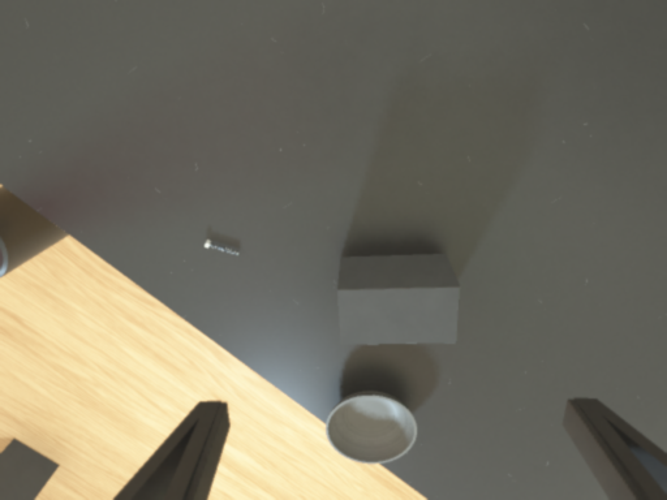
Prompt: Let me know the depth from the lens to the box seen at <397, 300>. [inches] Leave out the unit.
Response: 16.1

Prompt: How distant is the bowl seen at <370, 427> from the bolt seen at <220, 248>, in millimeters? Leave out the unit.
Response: 298

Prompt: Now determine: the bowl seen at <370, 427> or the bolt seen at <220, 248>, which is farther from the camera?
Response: bowl

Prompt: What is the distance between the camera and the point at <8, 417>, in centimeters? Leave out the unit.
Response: 170.1

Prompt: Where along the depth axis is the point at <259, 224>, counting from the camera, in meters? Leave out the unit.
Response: 0.466

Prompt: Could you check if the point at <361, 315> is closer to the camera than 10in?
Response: no

